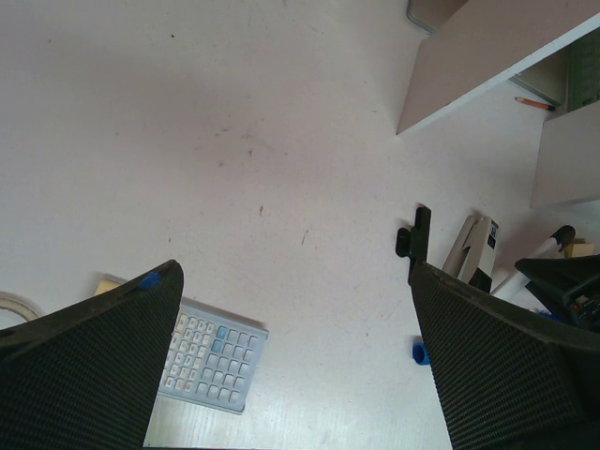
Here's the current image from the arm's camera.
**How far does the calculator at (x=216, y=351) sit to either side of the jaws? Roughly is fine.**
Roughly 8 cm left.

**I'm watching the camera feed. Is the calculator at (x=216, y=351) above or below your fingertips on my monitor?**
The calculator at (x=216, y=351) appears below the fingertips in the image.

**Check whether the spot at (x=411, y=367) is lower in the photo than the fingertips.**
Yes.

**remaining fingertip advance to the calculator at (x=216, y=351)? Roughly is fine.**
5 cm along the approach axis.

